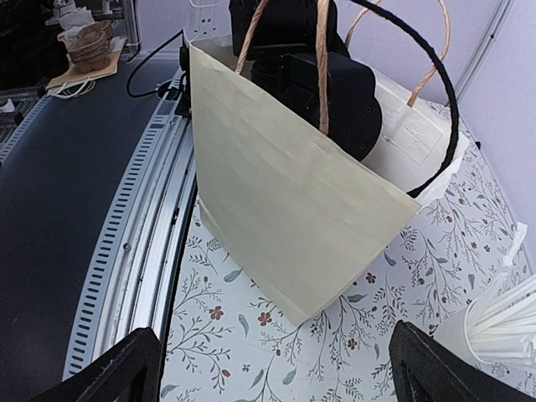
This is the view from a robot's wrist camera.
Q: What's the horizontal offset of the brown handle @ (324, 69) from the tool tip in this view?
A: Should be 3.0 cm right.
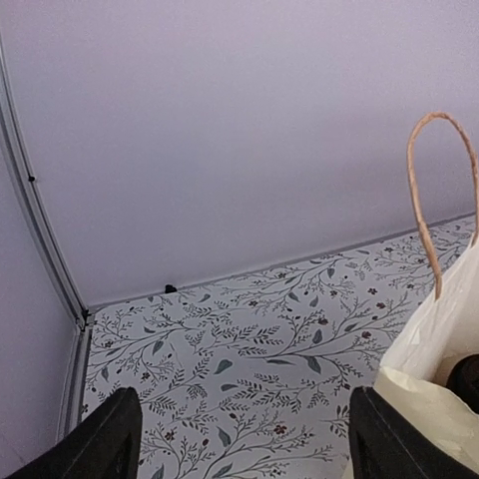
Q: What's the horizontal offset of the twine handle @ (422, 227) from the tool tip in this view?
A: Should be 9.4 cm right.
